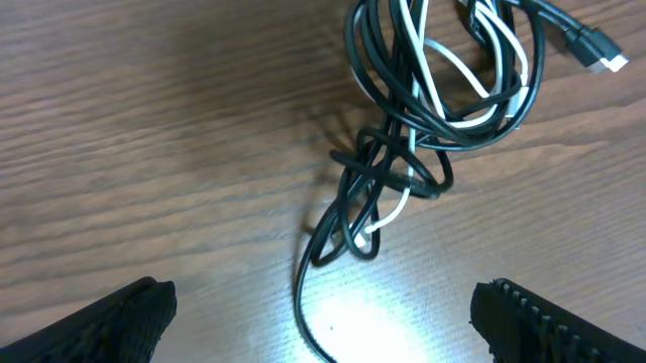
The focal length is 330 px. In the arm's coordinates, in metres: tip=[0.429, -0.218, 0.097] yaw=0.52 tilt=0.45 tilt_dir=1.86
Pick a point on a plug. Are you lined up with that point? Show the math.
Plug: pixel (593, 46)
Going straight down, the gripper lands at: (304, 233)
Gap right in the image: about 0.169 m
Gap up in the image: about 0.113 m
Image right, in the arm's axes = (cos(yaw), sin(yaw)) = (cos(0.52), sin(0.52)) = (0.868, 0.497)
Image up, in the arm's axes = (-sin(yaw), cos(yaw)) = (-0.497, 0.868)
Move = gap right * image right + gap up * image up = 0.169 * (0.868, 0.497) + 0.113 * (-0.497, 0.868) = (0.091, 0.182) m
Goal = tip + move = (0.429, -0.218) + (0.091, 0.182) = (0.520, -0.036) m
Distance to move = sqrt(0.091^2 + 0.182^2) = 0.203 m
Lined up (within 0.02 m)? 0.203 >= 0.02, so no
